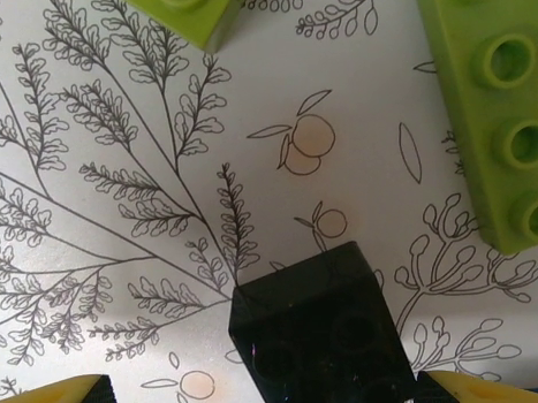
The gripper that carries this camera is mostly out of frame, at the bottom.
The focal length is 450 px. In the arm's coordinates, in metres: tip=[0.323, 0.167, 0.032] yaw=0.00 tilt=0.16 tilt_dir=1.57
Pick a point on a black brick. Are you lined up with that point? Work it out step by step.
Black brick: pixel (320, 340)
Spot straight below the gripper: (265, 390)
Gap right in the picture ≈ 0.011 m
Gap up in the picture ≈ 0.012 m
Picture right, in the arm's axes = (cos(yaw), sin(yaw)) = (cos(0.00), sin(0.00)) = (1.000, 0.000)
Picture up, in the arm's axes = (-sin(yaw), cos(yaw)) = (0.000, 1.000)
Move = gap right · picture right + gap up · picture up = 0.011 · (1.000, 0.000) + 0.012 · (0.000, 1.000) = (0.011, 0.012) m
New position = tip + move = (0.323, 0.167) + (0.011, 0.012) = (0.334, 0.179) m
Distance to move = √(0.011² + 0.012²) = 0.016 m
Lined up (within 0.02 m)? 0.016 < 0.02, so yes
